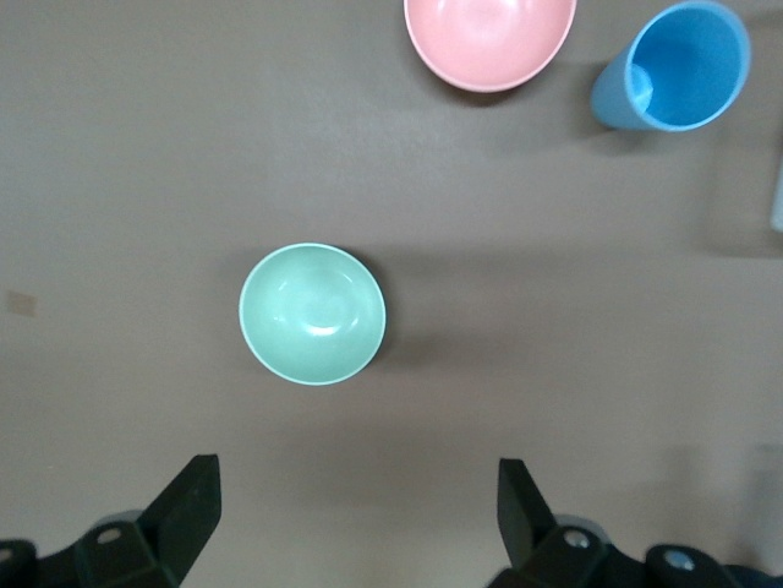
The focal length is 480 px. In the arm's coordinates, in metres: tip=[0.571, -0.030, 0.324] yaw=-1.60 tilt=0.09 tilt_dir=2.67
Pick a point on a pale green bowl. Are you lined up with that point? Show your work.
Pale green bowl: at (311, 303)
Going straight down, the gripper lands at: (392, 292)
Offset right in the picture ~ -0.083 m
Offset up in the picture ~ -0.010 m
Picture right, in the arm's axes = (cos(yaw), sin(yaw)) = (cos(-1.60), sin(-1.60)) = (-0.029, -1.000)
Picture up, in the arm's axes = (-sin(yaw), cos(yaw)) = (1.000, -0.029)
Move = offset right * picture right + offset up * picture up = -0.083 * (-0.029, -1.000) + (-0.010) * (1.000, -0.029) = (-0.008, 0.083) m
New position = tip + move = (0.571, -0.030) + (-0.008, 0.083) = (0.563, 0.053) m
Length of the move = sqrt((-0.008)**2 + 0.083**2) = 0.083 m
Lined up (within 0.02 m)? 0.083 >= 0.02, so no
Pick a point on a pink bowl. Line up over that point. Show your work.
Pink bowl: at (485, 45)
Going straight down, the gripper lands at: (392, 292)
Offset right in the picture ~ 0.083 m
Offset up in the picture ~ 0.225 m
Picture right, in the arm's axes = (cos(yaw), sin(yaw)) = (cos(-1.60), sin(-1.60)) = (-0.029, -1.000)
Picture up, in the arm's axes = (-sin(yaw), cos(yaw)) = (1.000, -0.029)
Move = offset right * picture right + offset up * picture up = 0.083 * (-0.029, -1.000) + 0.225 * (1.000, -0.029) = (0.223, -0.090) m
New position = tip + move = (0.571, -0.030) + (0.223, -0.090) = (0.794, -0.120) m
Length of the move = sqrt(0.223**2 + (-0.090)**2) = 0.240 m
Lined up before the move (within 0.02 m)? 0.240 >= 0.02, so no
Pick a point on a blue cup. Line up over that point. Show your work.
Blue cup: at (675, 79)
Going straight down, the gripper lands at: (392, 292)
Offset right in the picture ~ 0.239 m
Offset up in the picture ~ 0.189 m
Picture right, in the arm's axes = (cos(yaw), sin(yaw)) = (cos(-1.60), sin(-1.60)) = (-0.029, -1.000)
Picture up, in the arm's axes = (-sin(yaw), cos(yaw)) = (1.000, -0.029)
Move = offset right * picture right + offset up * picture up = 0.239 * (-0.029, -1.000) + 0.189 * (1.000, -0.029) = (0.182, -0.244) m
New position = tip + move = (0.571, -0.030) + (0.182, -0.244) = (0.753, -0.274) m
Length of the move = sqrt(0.182**2 + (-0.244)**2) = 0.304 m
Lined up before the move (within 0.02 m)? 0.304 >= 0.02, so no
